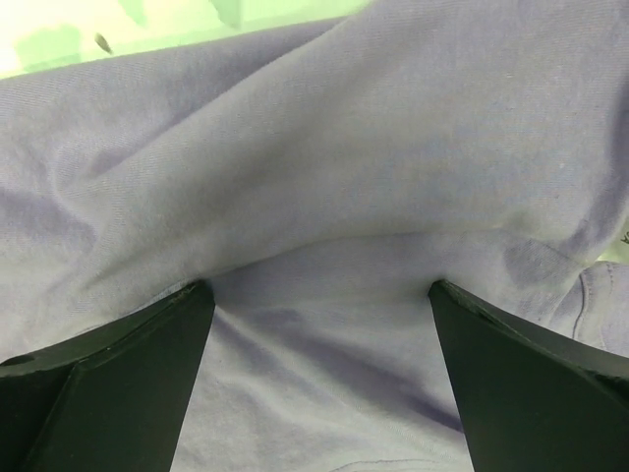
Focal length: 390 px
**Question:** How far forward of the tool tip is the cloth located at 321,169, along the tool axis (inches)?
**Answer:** 0.8 in

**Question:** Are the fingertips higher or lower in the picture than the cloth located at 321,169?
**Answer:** lower

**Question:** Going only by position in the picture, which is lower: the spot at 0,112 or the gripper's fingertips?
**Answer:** the gripper's fingertips

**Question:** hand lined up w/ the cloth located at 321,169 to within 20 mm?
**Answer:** nope

